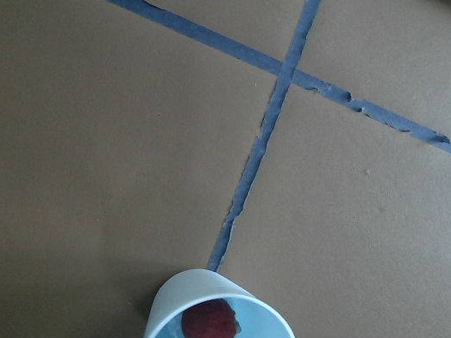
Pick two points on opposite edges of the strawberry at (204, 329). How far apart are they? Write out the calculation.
Actual size: about 3.1 cm
Endpoints: (185, 337), (234, 318)
Size in the image = sqrt((234 - 185)^2 + (337 - 318)^2) = 53 px
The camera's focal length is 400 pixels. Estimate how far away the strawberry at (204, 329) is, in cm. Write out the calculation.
Distance = focal length * actual size / size in the image = 400 * 3.1 / 53 = 23.4 cm
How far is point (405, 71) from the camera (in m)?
0.279
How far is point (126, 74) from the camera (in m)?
0.247
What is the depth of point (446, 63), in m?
0.284
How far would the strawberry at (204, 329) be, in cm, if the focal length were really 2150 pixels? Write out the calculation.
Distance = focal length * actual size / size in the image = 2150 * 3.1 / 53 = 125.8 cm
